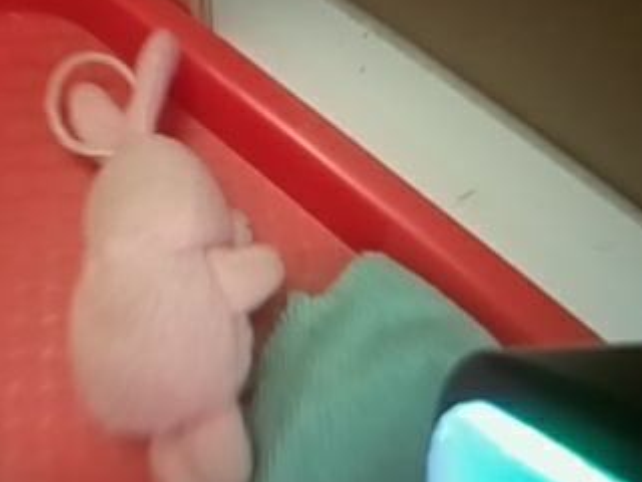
**Which of the teal cloth at (x=354, y=450) and point (x=606, y=219) is at the front, depth-wise?**
teal cloth at (x=354, y=450)

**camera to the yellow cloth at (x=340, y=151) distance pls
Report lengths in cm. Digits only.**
not in the image

**is there a pink bunny here
Reply YES or NO.**
YES

